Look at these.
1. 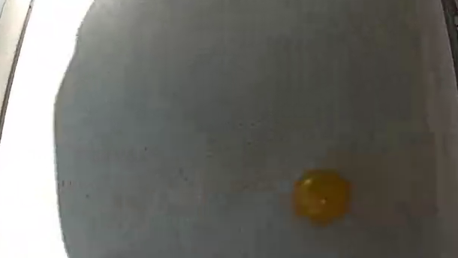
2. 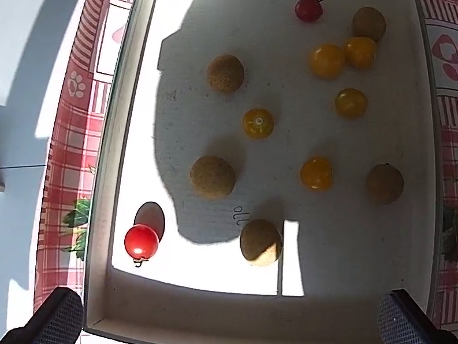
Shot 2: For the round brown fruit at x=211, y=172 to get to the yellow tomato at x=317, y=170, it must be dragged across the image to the right.
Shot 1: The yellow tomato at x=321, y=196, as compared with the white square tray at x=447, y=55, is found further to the left in the image.
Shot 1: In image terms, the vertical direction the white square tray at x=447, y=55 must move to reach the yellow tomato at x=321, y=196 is down.
